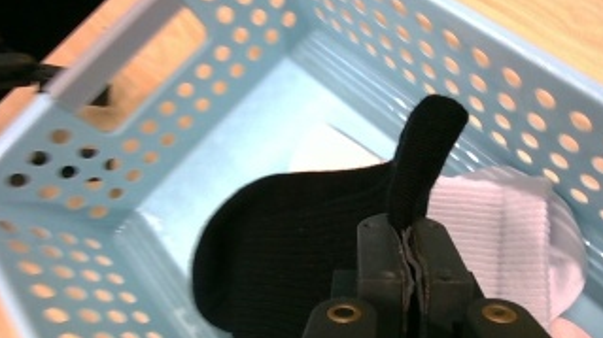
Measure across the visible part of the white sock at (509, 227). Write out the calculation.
Real span ~ 7.4 cm
Edges: (471, 173), (566, 307)
Span in pixels = sqrt((566 - 471)**2 + (307 - 173)**2) = 164 px
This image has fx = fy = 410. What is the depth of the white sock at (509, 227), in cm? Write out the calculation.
Depth = focal length * real span / span in pixels = 410 * 7.4 / 164 = 18.5 cm
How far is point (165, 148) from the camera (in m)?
0.25
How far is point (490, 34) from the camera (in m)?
0.15
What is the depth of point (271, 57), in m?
0.26
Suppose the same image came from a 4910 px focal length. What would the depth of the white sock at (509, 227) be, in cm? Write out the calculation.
Depth = focal length * real span / span in pixels = 4910 * 7.4 / 164 = 221.5 cm
